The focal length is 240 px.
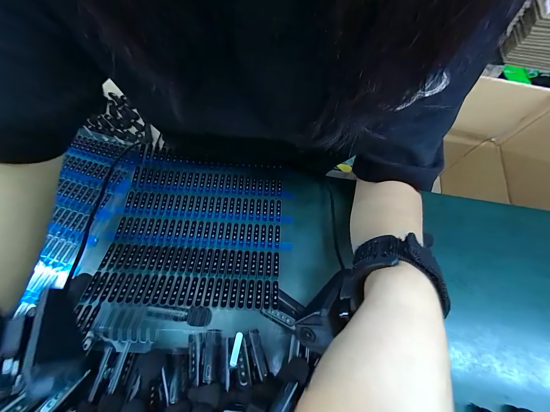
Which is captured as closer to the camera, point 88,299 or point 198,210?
point 88,299

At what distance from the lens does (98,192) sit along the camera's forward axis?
1.064 feet

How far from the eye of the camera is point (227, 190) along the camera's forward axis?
1.099 ft

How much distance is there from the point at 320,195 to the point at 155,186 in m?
0.226

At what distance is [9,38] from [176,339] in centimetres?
28.5

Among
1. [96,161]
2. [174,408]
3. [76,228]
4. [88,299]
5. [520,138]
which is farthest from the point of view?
[520,138]

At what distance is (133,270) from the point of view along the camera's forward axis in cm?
27.5

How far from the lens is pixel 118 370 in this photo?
9.19 inches

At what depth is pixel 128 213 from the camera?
1.028 feet

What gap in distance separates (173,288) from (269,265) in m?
0.109

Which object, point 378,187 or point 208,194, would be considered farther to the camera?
point 208,194

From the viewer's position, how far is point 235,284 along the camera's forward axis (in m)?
0.270

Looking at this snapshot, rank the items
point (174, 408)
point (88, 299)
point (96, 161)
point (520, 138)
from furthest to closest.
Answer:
point (520, 138)
point (96, 161)
point (88, 299)
point (174, 408)

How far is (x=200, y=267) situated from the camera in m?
0.281

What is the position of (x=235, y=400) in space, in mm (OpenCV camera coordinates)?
(-36, 179, 224)

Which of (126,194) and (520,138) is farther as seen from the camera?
(520,138)

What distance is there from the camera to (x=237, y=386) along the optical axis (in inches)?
9.04

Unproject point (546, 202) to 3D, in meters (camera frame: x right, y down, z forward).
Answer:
(0.570, -0.008, 0.511)

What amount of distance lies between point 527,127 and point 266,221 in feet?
2.366

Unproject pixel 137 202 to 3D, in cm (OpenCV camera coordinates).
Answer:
(-18.1, -0.5, 32.0)

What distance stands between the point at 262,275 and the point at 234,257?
4.1 centimetres

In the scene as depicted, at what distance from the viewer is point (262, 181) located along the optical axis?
0.343 m

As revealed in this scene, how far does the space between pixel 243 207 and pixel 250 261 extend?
7.4cm
